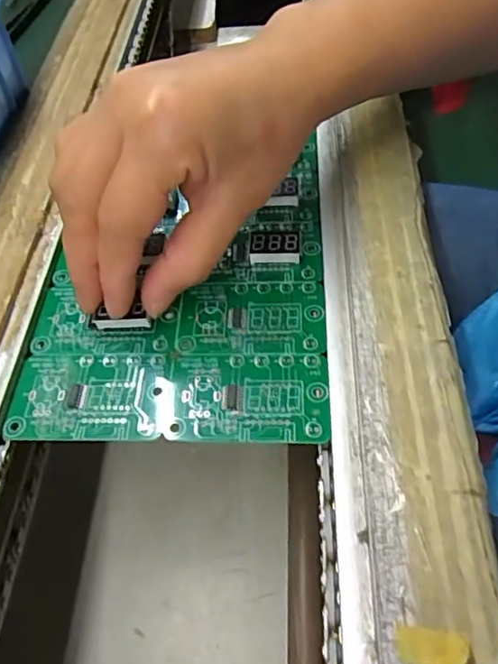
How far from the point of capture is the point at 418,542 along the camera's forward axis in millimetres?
183

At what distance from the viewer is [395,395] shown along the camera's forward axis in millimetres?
210

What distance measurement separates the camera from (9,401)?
0.765ft

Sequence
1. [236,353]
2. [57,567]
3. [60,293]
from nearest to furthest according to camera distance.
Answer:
[236,353] → [60,293] → [57,567]

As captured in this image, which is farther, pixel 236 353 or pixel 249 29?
pixel 249 29

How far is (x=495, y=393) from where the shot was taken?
0.433 meters

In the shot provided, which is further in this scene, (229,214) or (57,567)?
(57,567)

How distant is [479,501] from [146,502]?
0.178 metres

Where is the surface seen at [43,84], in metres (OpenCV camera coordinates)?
(-0.128, -0.156, 0.339)

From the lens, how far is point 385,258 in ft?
0.801

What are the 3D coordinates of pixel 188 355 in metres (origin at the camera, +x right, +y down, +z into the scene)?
(-0.025, 0.008, 0.238)

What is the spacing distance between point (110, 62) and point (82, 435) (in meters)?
0.258

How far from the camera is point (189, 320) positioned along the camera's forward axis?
248 millimetres

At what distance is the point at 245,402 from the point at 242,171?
8.8 centimetres

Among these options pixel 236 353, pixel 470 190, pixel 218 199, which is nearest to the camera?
pixel 218 199

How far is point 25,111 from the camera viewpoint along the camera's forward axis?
12.73 inches

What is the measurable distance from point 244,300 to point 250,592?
13.9 centimetres

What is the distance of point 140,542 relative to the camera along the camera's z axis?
0.999 ft

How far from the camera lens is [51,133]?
31.1cm

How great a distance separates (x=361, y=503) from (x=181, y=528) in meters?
0.139

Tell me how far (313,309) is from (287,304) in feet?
0.038

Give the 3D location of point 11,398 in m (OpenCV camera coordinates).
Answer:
(-0.095, 0.025, 0.234)

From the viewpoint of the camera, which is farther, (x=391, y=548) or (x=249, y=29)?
(x=249, y=29)
